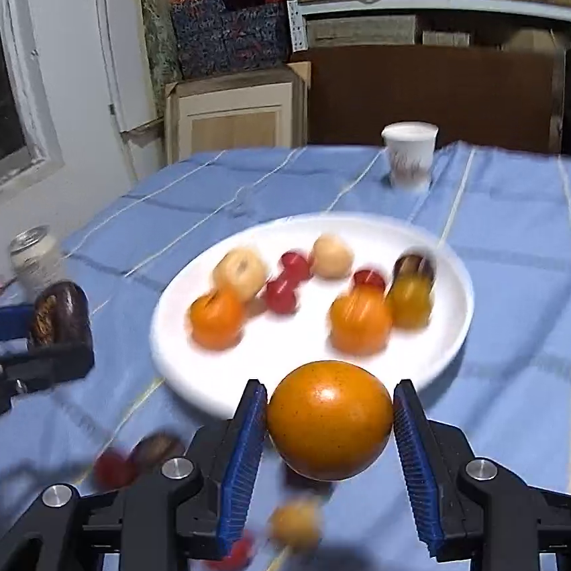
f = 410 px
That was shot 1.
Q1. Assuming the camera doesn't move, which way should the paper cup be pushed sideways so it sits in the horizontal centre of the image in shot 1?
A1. left

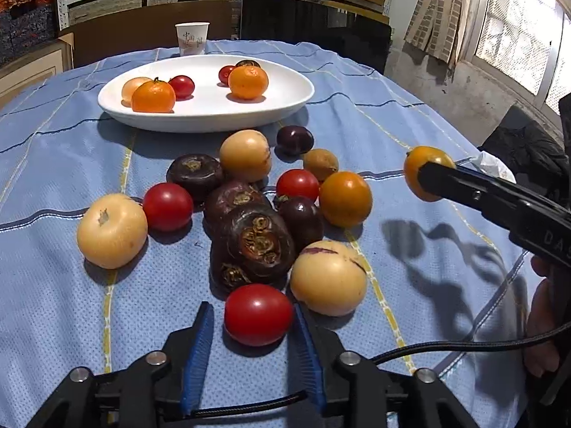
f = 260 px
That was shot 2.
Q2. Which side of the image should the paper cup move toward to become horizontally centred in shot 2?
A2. right

